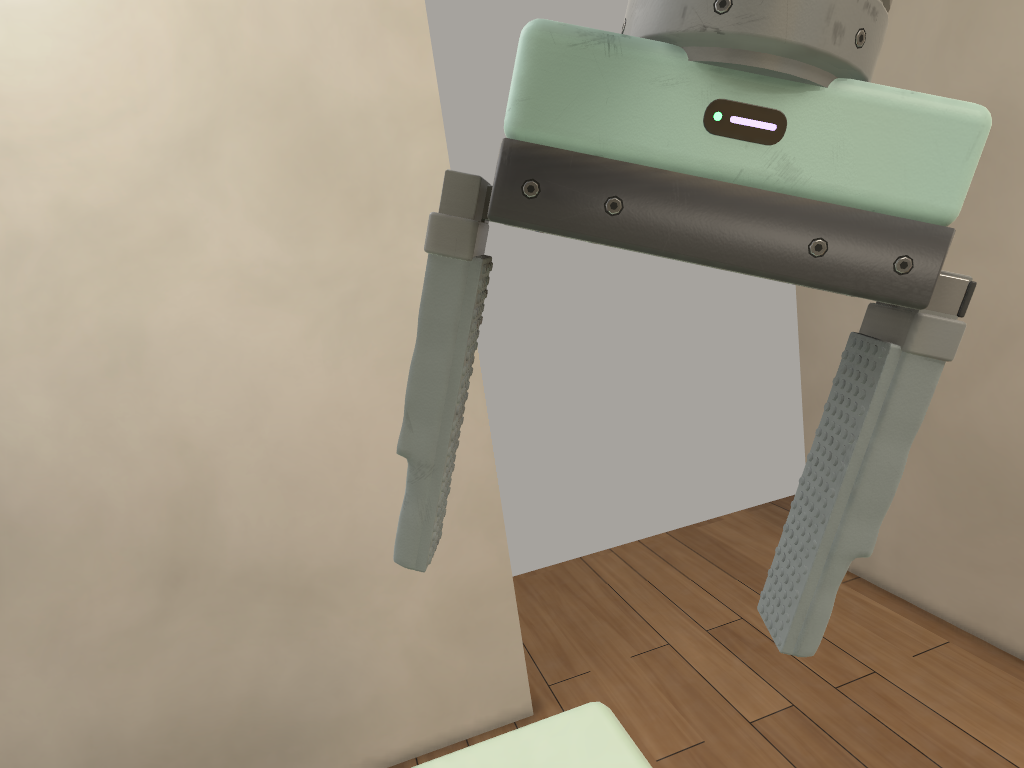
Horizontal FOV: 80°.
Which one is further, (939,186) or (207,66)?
(207,66)

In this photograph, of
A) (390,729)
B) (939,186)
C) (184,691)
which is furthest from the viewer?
(390,729)

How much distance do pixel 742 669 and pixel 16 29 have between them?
6.536 ft

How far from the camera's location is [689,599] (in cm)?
188.4

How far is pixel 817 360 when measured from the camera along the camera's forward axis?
6.140ft

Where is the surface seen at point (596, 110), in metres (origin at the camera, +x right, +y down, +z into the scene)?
(0.020, -0.065, 0.145)

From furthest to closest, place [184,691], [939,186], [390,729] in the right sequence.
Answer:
[390,729] → [184,691] → [939,186]

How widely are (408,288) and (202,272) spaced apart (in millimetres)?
385

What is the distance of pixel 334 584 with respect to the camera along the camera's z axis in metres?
1.301

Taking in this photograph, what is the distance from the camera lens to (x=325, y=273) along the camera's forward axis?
1213mm

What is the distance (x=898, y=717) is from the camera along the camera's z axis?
4.364 feet

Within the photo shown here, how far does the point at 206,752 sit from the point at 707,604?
1.355 m

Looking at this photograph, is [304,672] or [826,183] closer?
[826,183]

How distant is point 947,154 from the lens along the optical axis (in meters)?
0.141

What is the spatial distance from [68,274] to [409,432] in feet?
3.922

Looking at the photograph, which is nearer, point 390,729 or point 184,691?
point 184,691

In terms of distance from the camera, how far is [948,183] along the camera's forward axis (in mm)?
142

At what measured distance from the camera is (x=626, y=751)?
433 millimetres

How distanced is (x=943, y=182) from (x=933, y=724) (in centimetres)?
160.0

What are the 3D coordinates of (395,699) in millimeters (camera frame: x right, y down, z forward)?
(-262, 710, 1378)

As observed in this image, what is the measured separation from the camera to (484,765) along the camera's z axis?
1.437 feet

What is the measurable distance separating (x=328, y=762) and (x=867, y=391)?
60.21 inches

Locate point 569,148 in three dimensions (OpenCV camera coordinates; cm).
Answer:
(1.4, -5.7, 14.8)
